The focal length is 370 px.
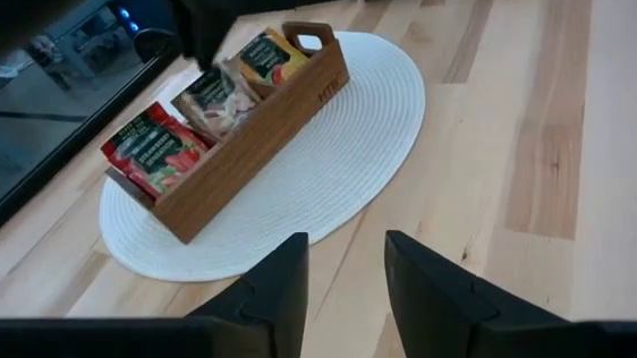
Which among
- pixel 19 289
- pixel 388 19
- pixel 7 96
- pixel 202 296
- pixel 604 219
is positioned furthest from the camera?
pixel 7 96

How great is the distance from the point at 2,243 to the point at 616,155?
1.982ft

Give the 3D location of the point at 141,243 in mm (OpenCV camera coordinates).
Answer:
(-166, 60, 340)

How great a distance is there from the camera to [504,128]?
29.1 cm

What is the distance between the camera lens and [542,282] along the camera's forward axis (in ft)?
0.68

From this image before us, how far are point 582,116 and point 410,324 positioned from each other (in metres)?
0.27

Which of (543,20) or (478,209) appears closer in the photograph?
(478,209)

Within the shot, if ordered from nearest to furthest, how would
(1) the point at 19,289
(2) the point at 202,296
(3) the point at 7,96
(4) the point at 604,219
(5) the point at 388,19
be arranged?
(4) the point at 604,219, (2) the point at 202,296, (1) the point at 19,289, (5) the point at 388,19, (3) the point at 7,96

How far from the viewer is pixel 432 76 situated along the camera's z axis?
36.4 cm

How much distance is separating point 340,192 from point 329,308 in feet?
0.32

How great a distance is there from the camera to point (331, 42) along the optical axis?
14.54 inches

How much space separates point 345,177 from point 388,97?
0.10m

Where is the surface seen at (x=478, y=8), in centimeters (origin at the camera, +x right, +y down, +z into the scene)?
(18.3, -19.4, 42.0)

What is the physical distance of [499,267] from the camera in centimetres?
22.0

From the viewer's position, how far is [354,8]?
526mm

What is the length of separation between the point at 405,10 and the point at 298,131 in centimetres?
23.6

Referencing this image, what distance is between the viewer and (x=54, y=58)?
3.14m

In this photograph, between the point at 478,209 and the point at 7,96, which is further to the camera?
the point at 7,96

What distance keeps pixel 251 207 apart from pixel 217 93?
12.4 cm

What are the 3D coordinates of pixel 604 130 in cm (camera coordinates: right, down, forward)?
(20.3, -3.4, 25.9)

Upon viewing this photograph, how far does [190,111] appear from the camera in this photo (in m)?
0.35

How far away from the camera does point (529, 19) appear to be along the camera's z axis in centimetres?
37.5

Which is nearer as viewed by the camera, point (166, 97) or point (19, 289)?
point (19, 289)
